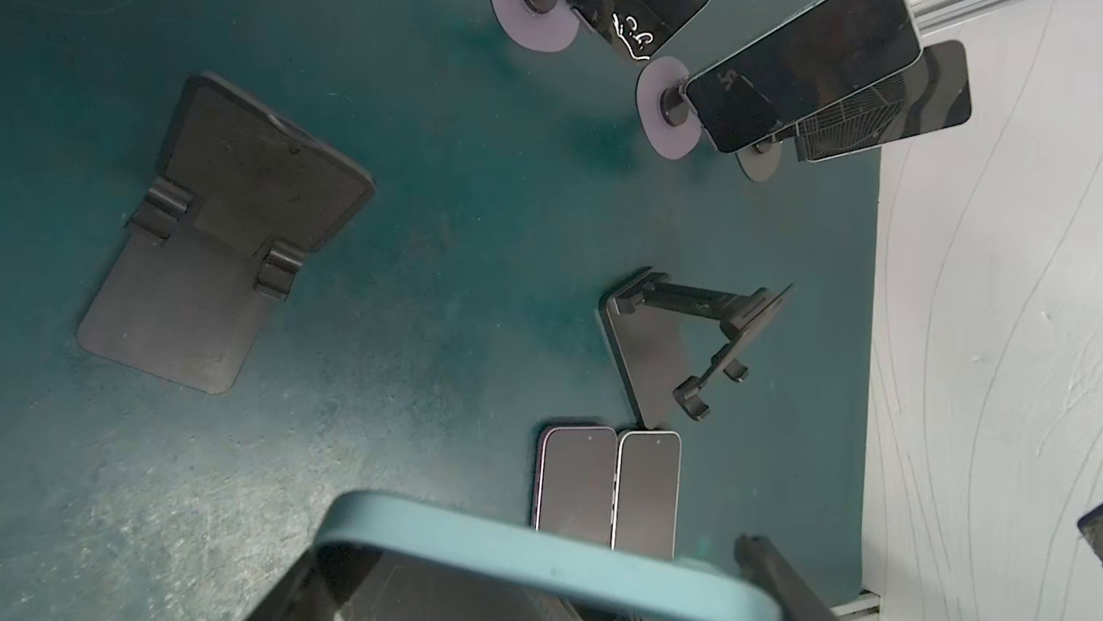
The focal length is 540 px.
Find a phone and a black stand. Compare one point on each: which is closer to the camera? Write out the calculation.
Phone: pixel (852, 38), depth ~ 36.7 cm
Black stand: pixel (640, 324), depth ~ 44.9 cm
Compare the depths: 36.7 < 44.9
Answer: phone
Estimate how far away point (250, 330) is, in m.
0.285
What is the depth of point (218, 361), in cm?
27.6
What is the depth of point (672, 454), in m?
0.462
